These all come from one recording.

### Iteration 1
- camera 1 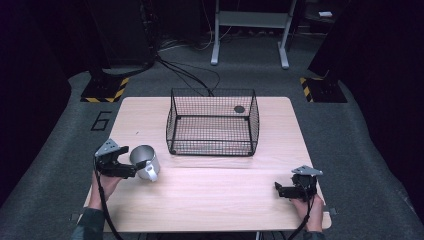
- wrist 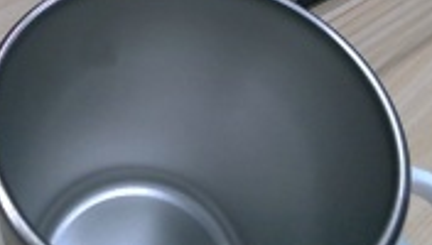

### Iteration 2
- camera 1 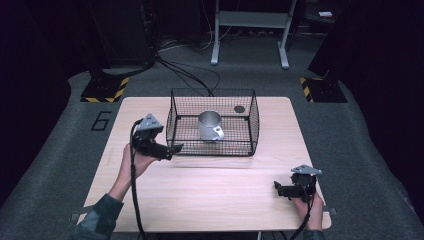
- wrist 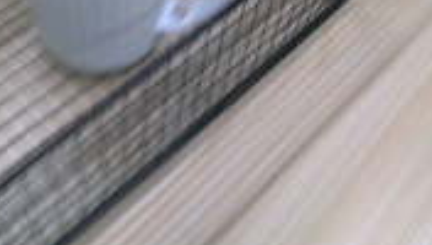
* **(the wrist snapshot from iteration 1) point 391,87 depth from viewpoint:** 26.7 cm
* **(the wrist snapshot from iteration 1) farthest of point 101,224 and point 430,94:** Point 430,94
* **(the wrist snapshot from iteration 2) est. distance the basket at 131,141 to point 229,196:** 6.3 cm
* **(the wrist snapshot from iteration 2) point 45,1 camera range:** 28.3 cm
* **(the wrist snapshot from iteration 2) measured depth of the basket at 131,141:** 30.6 cm
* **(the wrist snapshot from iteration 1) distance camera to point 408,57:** 28.2 cm
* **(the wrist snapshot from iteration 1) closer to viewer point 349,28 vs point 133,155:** Point 133,155
